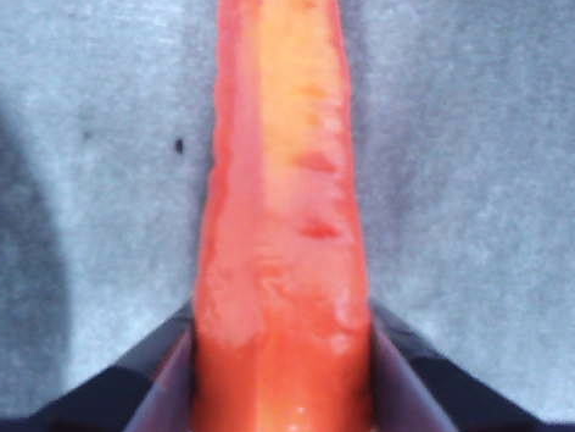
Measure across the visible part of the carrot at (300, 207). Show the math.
True size ≈ 3.2 cm
Edge pixels: (205, 207), (357, 207)
Size in pixels = 357 − 205 = 152 px
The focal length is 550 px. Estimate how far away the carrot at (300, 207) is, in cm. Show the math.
Depth = focal length × true size ÷ size in pixels = 550 × 3.2 ÷ 152 = 11.6 cm
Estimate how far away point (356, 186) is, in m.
0.139
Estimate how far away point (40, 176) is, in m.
0.144
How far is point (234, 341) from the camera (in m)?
0.106
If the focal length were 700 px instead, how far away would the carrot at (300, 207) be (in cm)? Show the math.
Depth = focal length × true size ÷ size in pixels = 700 × 3.2 ÷ 152 = 14.7 cm
